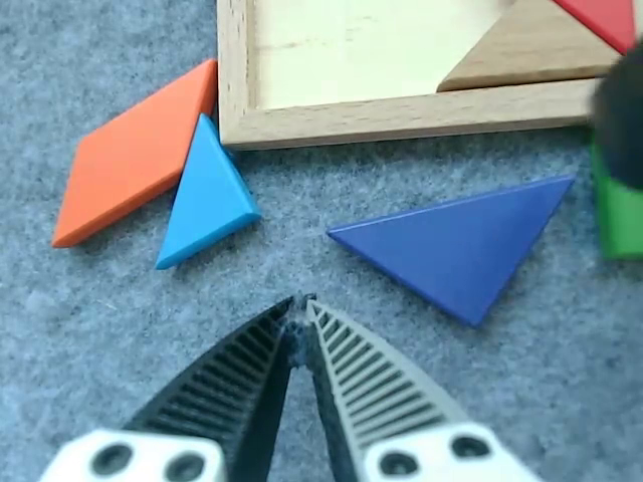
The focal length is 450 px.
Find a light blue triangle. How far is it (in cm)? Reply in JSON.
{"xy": [207, 197], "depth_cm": 13.2}
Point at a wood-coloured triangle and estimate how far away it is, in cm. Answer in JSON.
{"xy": [523, 55], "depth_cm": 12.0}
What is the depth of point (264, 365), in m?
0.10
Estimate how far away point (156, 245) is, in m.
0.14
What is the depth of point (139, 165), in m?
0.14
